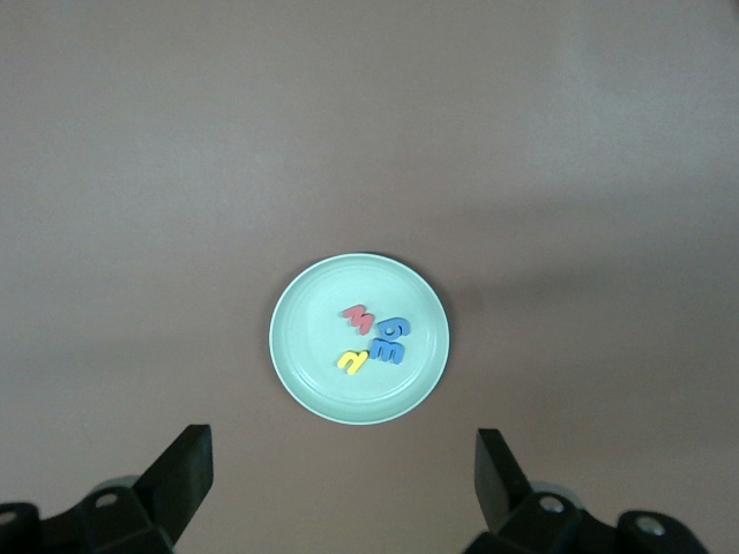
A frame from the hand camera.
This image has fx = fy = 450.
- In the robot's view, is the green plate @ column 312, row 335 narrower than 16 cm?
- no
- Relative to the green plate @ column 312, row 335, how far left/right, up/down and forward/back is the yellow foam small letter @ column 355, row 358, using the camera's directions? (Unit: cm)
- 4.9 cm right, then 2.7 cm down, then 0.1 cm forward
